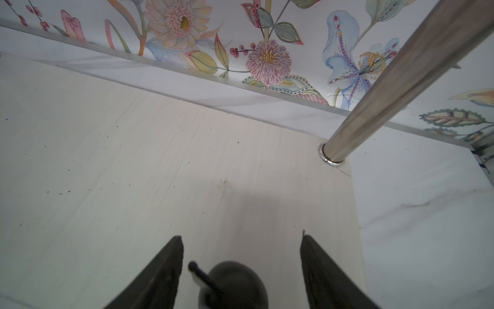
Would shifting the black-eared purple figurine located at x=235, y=283 to the left, in the camera's view, reduce its clearance from the chrome leg located at x=374, y=107?
Options: no | yes
no
Looking from the camera, on which side of the chrome leg located at x=374, y=107 would you fail to find the black-eared purple figurine located at x=235, y=283, right or left?
Options: left | right
right
Using screen coordinates where y increases downward, is the dy needed to move a cursor from the black-eared purple figurine located at x=235, y=283 to the chrome leg located at x=374, y=107 positive or negative?
Options: positive | negative
negative
If a cord tied at the lens exactly reached the black-eared purple figurine located at x=235, y=283, would it be too short for the chrome leg located at x=374, y=107?
Options: yes | no
yes
After a quarter turn clockwise of the image, which of the black-eared purple figurine located at x=235, y=283 or the chrome leg located at x=374, y=107 lies closer to the right edge?
Options: the chrome leg | the black-eared purple figurine
the chrome leg
